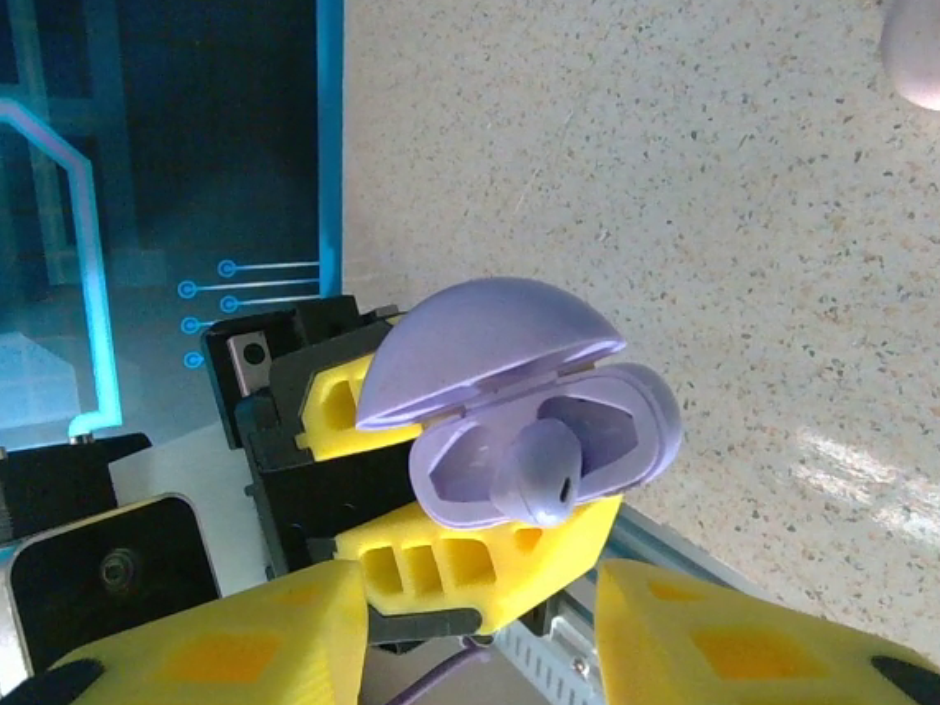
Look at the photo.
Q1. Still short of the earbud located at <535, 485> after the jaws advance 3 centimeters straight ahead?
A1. no

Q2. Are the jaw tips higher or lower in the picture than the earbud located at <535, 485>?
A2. lower

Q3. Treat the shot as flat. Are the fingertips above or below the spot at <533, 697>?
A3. above

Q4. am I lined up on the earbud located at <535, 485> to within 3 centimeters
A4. yes

